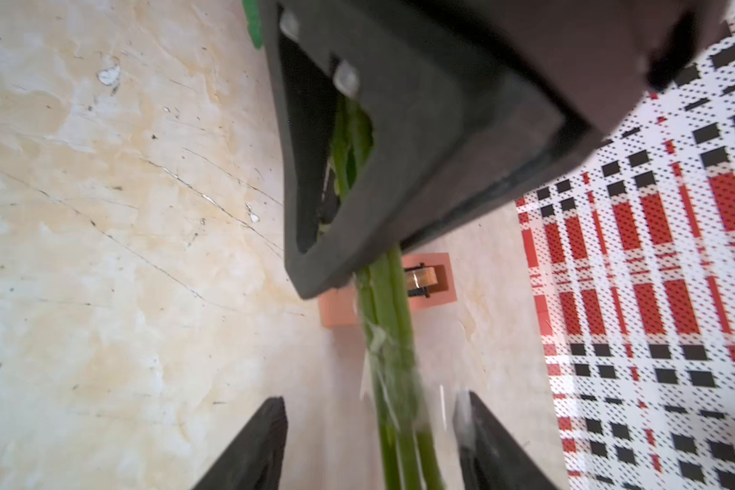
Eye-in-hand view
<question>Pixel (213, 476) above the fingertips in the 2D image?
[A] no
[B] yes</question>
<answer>[A]</answer>
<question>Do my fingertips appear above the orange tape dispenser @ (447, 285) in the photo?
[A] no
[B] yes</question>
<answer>[A]</answer>
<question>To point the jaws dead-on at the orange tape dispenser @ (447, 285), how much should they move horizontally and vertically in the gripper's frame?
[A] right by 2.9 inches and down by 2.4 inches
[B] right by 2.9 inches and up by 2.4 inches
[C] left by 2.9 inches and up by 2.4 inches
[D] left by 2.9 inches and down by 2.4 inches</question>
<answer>[A]</answer>
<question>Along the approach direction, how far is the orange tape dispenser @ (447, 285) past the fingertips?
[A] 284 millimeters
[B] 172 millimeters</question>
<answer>[B]</answer>
